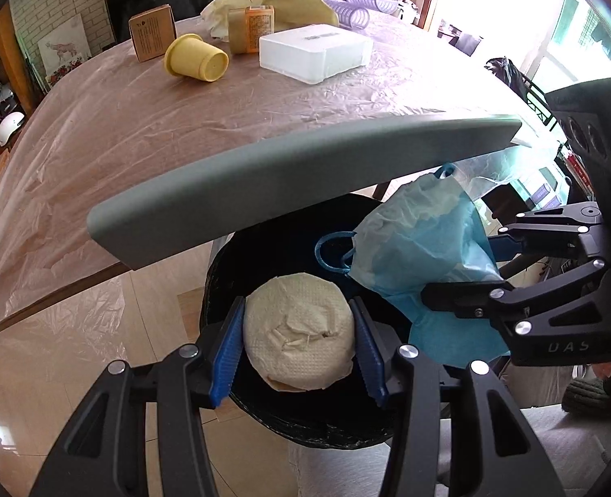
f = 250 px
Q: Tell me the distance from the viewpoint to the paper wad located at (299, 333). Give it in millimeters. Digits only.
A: 92
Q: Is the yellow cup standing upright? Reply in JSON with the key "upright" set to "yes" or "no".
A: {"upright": "no"}
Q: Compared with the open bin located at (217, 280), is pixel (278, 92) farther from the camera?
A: Nope
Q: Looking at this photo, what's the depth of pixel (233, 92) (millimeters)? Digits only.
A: 126
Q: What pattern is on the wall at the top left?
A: The wall has a pale brick pattern.
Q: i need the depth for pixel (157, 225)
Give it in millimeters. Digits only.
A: 77
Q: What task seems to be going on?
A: throwing away trash
